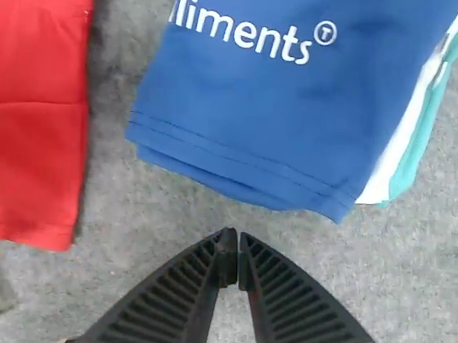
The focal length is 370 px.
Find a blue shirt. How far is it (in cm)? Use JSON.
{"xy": [303, 106], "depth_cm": 20.5}
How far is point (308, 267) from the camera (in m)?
0.28
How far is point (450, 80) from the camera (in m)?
0.27
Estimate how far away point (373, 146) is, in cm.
20.5
